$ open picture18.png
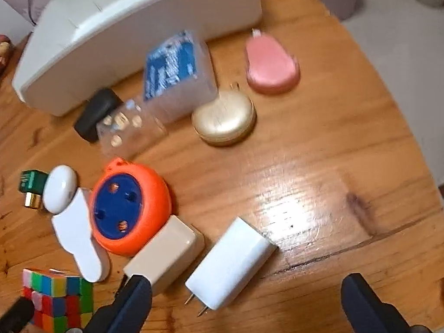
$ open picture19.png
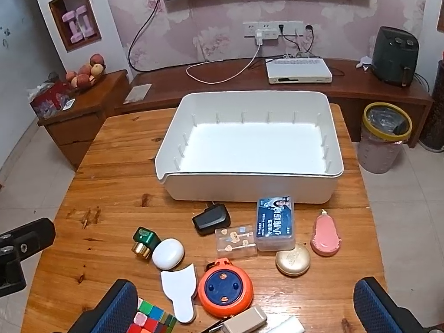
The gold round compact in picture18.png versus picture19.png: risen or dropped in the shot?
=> risen
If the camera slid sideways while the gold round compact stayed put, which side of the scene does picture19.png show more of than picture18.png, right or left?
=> left
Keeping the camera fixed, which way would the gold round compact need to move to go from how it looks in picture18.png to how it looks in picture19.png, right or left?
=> right
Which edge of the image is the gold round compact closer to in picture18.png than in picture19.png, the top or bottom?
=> top
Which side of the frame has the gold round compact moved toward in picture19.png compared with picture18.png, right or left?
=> right
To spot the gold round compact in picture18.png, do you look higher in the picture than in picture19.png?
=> yes
